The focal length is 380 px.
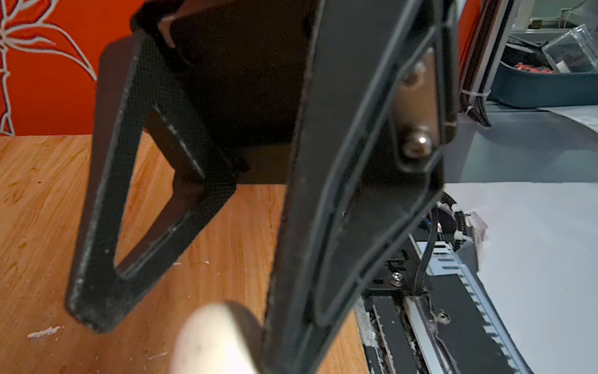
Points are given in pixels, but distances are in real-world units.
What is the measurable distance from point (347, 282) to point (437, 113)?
0.156ft

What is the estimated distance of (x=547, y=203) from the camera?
0.538m

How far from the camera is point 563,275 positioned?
0.438 meters

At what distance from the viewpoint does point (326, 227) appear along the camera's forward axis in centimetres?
7.7

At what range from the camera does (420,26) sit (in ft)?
0.302

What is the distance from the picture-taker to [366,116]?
3.06 inches

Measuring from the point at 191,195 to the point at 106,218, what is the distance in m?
0.044

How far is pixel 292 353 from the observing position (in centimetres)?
7.0

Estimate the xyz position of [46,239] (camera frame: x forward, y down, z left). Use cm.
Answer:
(41.2, 5.8, 30.3)

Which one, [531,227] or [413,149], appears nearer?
[413,149]

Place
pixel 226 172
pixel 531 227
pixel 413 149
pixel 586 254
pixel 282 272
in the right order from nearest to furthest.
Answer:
pixel 282 272
pixel 413 149
pixel 226 172
pixel 586 254
pixel 531 227

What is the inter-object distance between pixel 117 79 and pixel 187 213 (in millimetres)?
46

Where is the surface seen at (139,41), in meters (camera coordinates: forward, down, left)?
(0.107, -0.040, 0.047)

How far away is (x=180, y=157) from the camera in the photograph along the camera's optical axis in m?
0.128

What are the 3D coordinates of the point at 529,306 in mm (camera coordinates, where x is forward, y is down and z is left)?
(401, 107, -212)

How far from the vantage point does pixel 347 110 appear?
0.077m

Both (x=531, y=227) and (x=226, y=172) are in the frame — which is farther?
(x=531, y=227)

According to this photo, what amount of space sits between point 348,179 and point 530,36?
3.737ft

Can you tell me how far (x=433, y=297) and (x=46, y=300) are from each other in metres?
0.385

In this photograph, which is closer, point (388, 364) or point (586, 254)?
point (388, 364)

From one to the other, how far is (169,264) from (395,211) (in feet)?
0.225

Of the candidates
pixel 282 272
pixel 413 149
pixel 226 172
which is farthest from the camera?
pixel 226 172

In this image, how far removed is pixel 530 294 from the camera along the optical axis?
41.3cm
